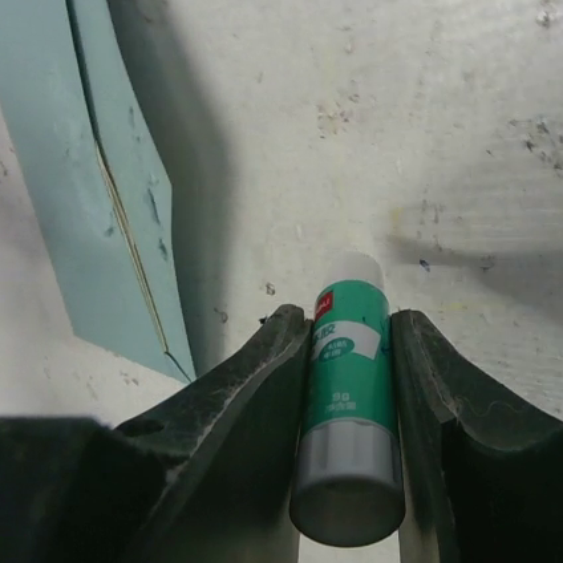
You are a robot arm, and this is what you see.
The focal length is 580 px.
Do you know how far the fingertips are from the glue stick near (x=348, y=498)?
Answer:
about 5.9 cm
how far from the green label are the gripper tips right now
Answer:
about 3.6 cm
